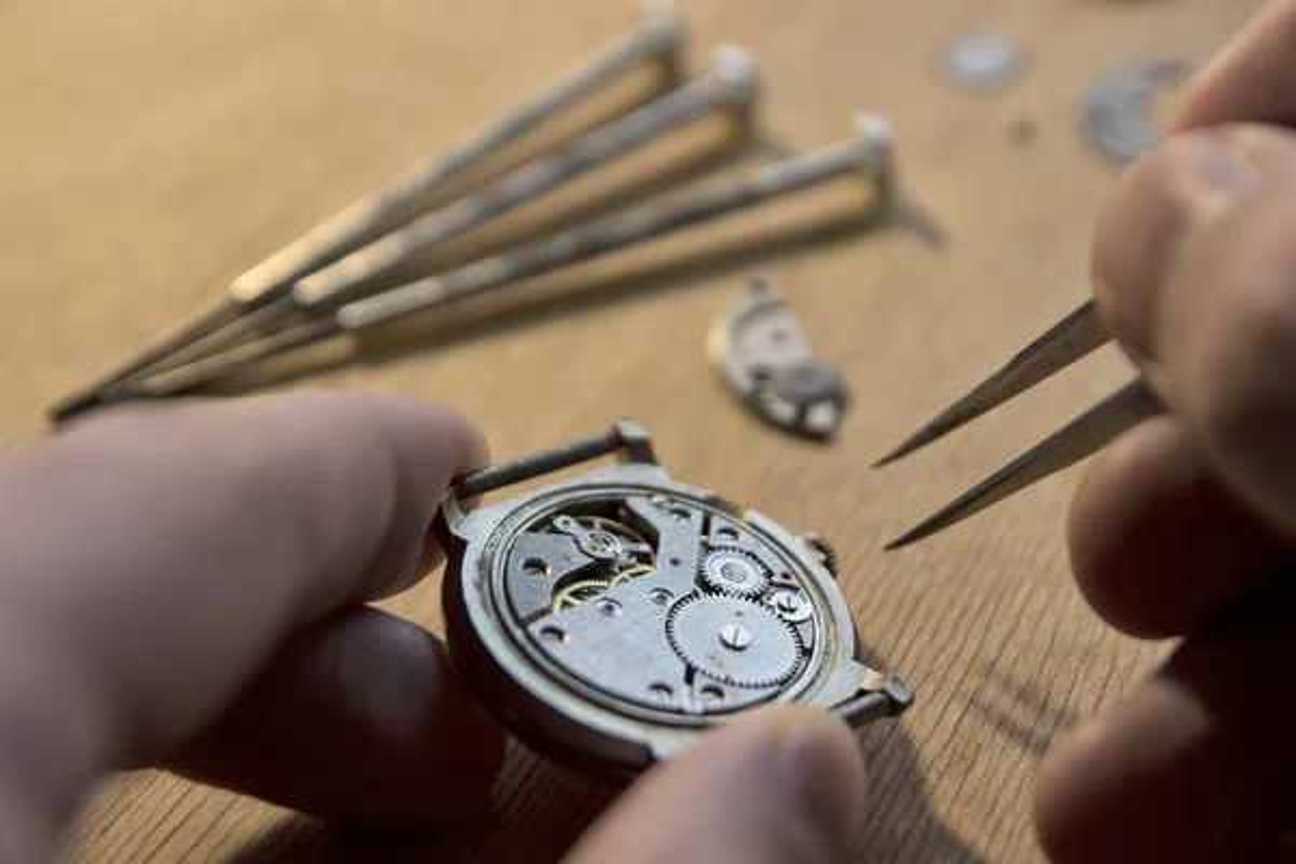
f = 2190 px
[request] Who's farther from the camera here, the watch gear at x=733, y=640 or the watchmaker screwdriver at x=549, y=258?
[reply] It's the watchmaker screwdriver.
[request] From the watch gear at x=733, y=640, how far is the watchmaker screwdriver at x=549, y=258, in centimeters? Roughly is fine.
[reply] 7 cm
